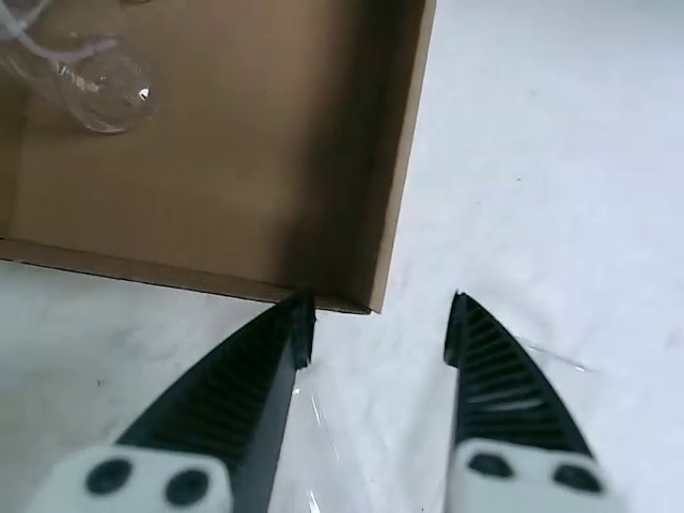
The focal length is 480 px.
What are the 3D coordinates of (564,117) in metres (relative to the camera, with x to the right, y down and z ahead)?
(0.102, -0.067, 0.232)

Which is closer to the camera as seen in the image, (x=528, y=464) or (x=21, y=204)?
(x=528, y=464)

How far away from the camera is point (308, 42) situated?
224 millimetres

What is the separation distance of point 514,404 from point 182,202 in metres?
0.170

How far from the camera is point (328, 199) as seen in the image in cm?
22.3

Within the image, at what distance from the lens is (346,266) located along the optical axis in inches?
8.63

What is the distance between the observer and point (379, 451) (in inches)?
8.16

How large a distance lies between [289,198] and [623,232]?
6.27 inches

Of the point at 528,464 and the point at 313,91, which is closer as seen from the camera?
the point at 528,464

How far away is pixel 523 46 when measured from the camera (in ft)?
0.761

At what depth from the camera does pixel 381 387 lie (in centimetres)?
20.8

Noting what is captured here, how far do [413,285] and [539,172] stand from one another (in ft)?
0.269

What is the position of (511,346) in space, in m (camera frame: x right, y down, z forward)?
(0.037, 0.021, 0.111)

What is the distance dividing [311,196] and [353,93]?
5.2cm

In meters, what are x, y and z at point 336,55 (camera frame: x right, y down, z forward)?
(-0.007, -0.094, 0.225)

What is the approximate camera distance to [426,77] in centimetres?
22.4

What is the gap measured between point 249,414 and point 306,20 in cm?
19.1

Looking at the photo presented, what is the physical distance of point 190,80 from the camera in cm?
21.5

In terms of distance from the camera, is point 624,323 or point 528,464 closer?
point 528,464

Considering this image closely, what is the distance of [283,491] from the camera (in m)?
0.199

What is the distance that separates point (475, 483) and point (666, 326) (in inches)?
8.03
